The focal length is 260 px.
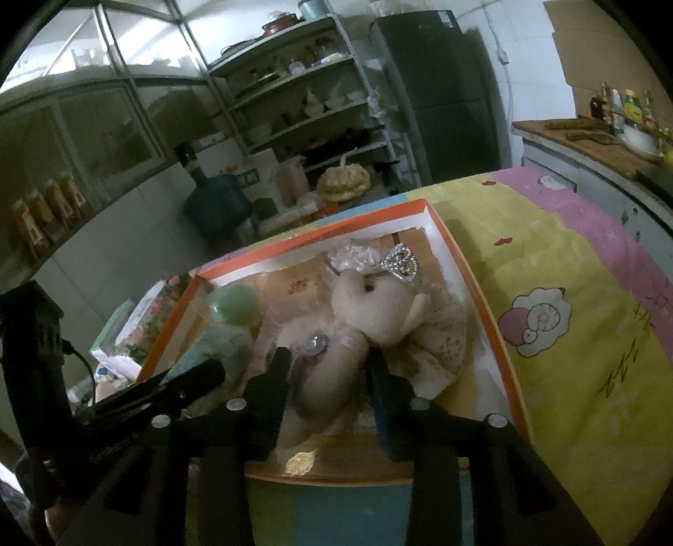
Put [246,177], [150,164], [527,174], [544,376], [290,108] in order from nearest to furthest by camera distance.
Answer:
[544,376]
[527,174]
[150,164]
[246,177]
[290,108]

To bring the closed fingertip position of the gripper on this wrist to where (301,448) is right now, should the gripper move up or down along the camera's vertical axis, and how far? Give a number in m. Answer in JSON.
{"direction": "down", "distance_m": 0.059}

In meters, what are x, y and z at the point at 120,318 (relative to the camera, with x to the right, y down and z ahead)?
(-0.284, 0.043, 0.263)

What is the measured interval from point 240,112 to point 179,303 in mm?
1975

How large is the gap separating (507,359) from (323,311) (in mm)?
92

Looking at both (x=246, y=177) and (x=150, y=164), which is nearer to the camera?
(x=150, y=164)

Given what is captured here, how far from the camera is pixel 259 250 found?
29.0 cm

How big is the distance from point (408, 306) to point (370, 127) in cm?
205.5

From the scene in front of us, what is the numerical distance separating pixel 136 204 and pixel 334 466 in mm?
976

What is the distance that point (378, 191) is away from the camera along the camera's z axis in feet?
3.636

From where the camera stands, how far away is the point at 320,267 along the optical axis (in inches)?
10.38

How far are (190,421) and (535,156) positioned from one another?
1.129m

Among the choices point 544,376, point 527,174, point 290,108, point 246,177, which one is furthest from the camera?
point 290,108

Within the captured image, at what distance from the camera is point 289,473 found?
120 millimetres

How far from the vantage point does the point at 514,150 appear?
1373 mm

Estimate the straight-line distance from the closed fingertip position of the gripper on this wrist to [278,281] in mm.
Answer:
164

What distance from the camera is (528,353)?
4.61 inches

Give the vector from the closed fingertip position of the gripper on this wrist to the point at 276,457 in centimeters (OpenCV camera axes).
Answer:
(-3.4, 6.8, 0.2)

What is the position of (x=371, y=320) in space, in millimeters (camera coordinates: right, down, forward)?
(17, 14, 108)

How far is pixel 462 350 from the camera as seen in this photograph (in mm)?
127

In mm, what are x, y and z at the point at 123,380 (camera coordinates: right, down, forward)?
(-300, 135, 266)

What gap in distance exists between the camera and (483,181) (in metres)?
0.286

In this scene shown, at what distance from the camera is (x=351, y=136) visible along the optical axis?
1663mm

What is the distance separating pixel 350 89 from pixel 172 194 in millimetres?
1504

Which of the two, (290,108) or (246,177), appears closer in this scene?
(246,177)

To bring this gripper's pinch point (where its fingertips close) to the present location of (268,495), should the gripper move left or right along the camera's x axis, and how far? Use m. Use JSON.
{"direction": "left", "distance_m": 0.038}

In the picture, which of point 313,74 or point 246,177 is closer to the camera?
point 246,177
